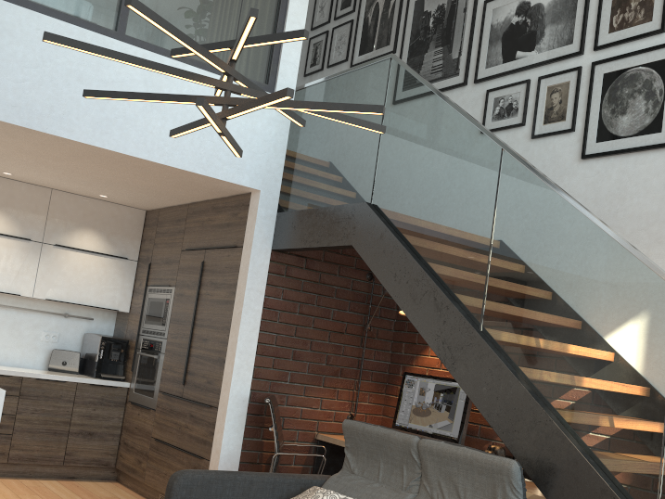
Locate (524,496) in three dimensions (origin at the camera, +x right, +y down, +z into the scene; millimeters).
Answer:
(825, 1062, 3514)

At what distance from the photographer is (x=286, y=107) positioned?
8.84 feet

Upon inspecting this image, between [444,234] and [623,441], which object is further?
[444,234]

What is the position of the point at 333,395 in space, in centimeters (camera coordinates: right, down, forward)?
(1, 109, 611)

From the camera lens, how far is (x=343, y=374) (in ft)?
20.3

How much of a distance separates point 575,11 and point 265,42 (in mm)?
3493

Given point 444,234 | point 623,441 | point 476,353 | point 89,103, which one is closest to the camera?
point 623,441

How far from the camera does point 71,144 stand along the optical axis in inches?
204

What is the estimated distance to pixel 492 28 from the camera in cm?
617

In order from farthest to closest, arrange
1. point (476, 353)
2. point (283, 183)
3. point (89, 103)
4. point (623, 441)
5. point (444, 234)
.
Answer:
point (283, 183), point (89, 103), point (444, 234), point (476, 353), point (623, 441)

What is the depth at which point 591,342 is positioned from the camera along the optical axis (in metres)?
3.54

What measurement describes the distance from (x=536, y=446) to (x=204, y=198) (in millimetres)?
3669

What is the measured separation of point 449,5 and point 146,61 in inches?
177

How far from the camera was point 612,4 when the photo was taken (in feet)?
17.4

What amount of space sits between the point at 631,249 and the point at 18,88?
3549mm

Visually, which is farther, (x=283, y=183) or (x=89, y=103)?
(x=283, y=183)

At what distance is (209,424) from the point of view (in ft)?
18.9

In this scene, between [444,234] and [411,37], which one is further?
[411,37]

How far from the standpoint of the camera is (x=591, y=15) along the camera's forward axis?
5.43 m

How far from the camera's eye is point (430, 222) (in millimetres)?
4551

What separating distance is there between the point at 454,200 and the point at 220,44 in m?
1.96

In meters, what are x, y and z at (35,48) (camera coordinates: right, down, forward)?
(-1.78, -1.20, 4.95)

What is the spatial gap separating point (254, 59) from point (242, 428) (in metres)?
2.59
